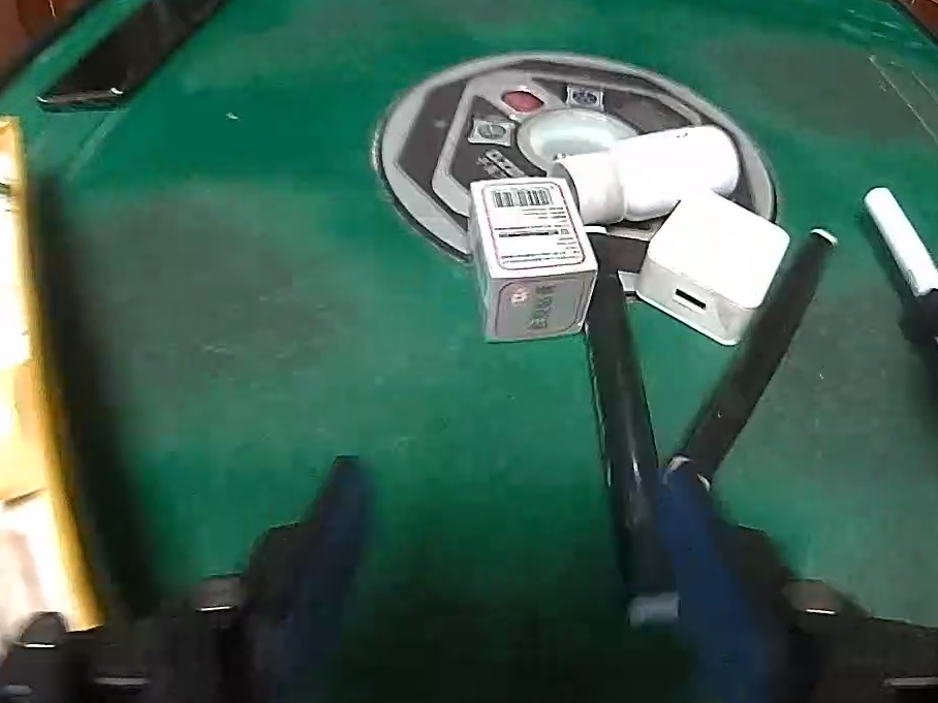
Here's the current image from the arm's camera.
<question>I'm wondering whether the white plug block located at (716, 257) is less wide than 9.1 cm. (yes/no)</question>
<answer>Yes</answer>
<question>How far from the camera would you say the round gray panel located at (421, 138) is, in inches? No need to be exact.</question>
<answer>Approximately 12 in</answer>
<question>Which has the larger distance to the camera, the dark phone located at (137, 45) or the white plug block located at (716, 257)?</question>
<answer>The dark phone</answer>
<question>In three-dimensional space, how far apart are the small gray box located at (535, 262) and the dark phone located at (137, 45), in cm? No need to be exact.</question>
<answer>Approximately 33 cm</answer>
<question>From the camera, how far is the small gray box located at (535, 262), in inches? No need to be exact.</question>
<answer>Approximately 8 in</answer>
